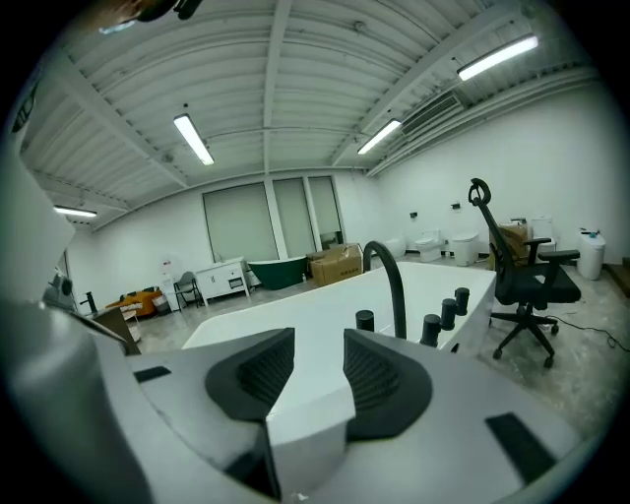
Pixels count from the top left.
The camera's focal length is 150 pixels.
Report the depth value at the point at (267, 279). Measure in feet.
9.7
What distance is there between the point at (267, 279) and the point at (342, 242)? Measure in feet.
7.4
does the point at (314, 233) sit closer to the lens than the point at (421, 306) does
No.
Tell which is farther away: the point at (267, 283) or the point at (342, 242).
point at (342, 242)
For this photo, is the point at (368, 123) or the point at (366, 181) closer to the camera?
point at (368, 123)
